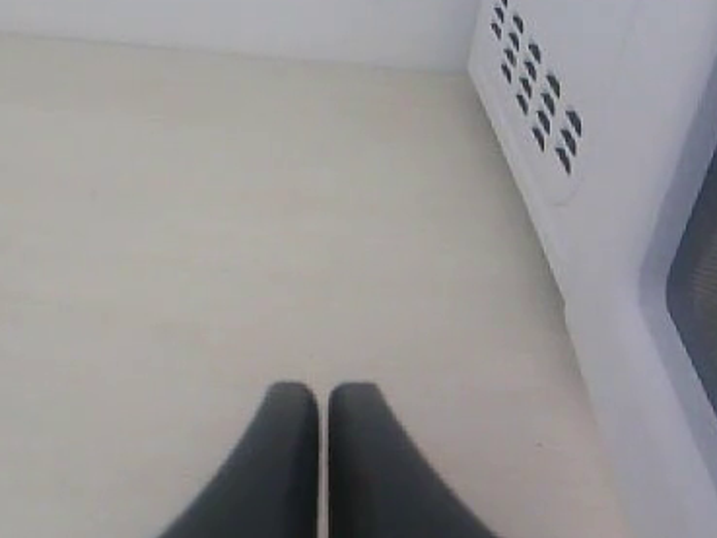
Q: The pale matte tabletop near (6, 245) and the point at (455, 162): which is further from the camera?
A: the point at (455, 162)
Q: The point at (22, 78) or the point at (554, 158), which one's closer?
A: the point at (554, 158)
Q: Which object, the point at (418, 525) or the point at (63, 379), has more distance to the camera?
A: the point at (63, 379)
